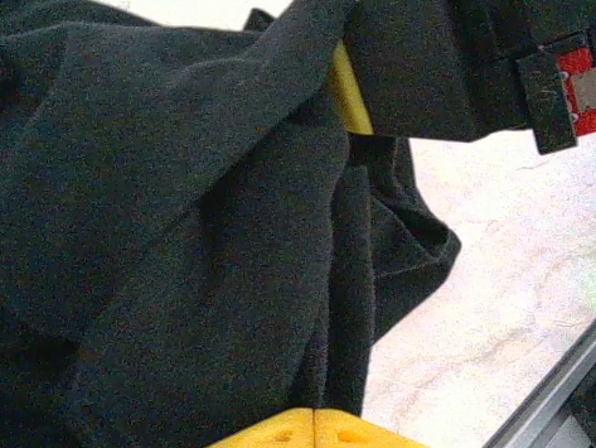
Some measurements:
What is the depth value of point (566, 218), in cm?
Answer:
37.2 cm
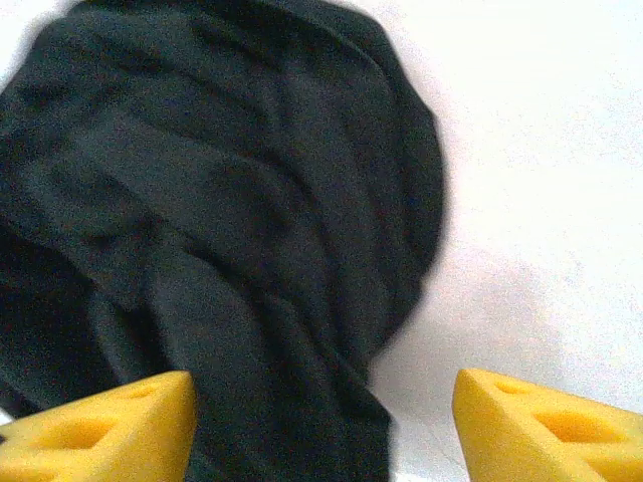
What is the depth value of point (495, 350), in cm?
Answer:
17.0 cm
